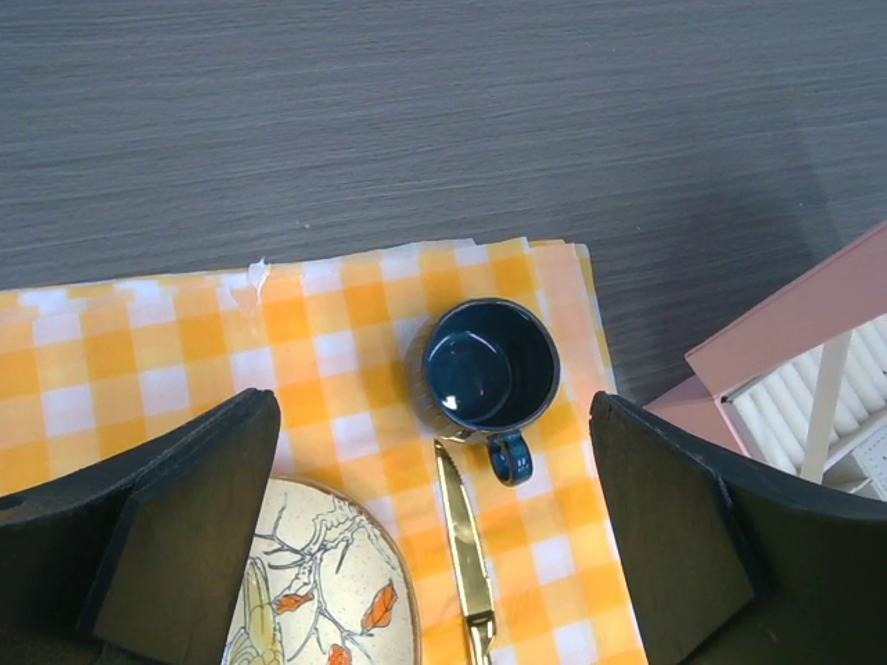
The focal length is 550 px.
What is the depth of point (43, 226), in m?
0.318
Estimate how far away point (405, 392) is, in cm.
33.8
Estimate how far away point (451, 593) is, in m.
0.318
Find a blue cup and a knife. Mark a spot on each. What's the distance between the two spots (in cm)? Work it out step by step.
Blue cup: at (485, 363), depth ≈ 34.9 cm
Knife: at (473, 582), depth ≈ 32.1 cm
Offset in the image plane ≈ 12.9 cm
Depth offset = 34.9 − 32.1 = 2.8 cm
Straight-line distance = √(offset in the image plane² + depth offset²) = √(12.9² + 2.8²) = 13.2 cm
